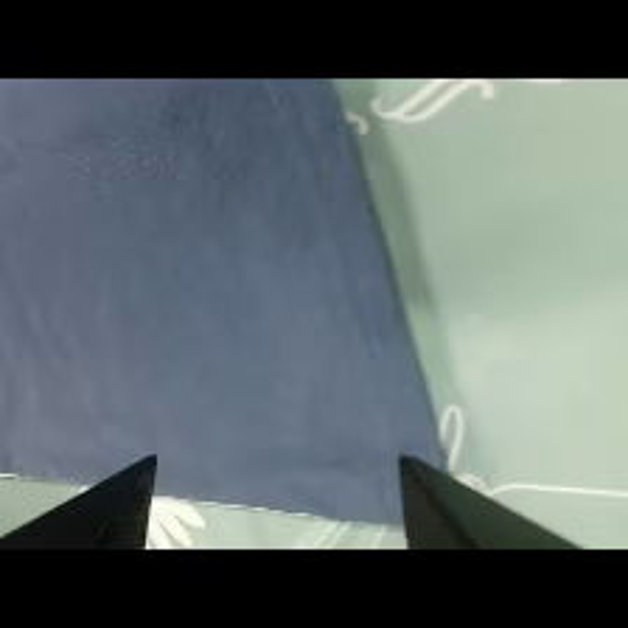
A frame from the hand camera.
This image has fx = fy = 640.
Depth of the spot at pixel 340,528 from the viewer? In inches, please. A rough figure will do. 11 inches, roughly.
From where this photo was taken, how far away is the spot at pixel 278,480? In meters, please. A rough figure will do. Approximately 0.29 meters.
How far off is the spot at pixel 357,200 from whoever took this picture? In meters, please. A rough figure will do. Close to 0.21 meters.
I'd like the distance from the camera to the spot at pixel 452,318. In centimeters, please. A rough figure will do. The spot at pixel 452,318 sits about 21 centimeters away.
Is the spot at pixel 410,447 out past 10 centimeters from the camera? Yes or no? Yes
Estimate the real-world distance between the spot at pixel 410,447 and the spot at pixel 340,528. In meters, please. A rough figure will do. I get 0.06 meters.
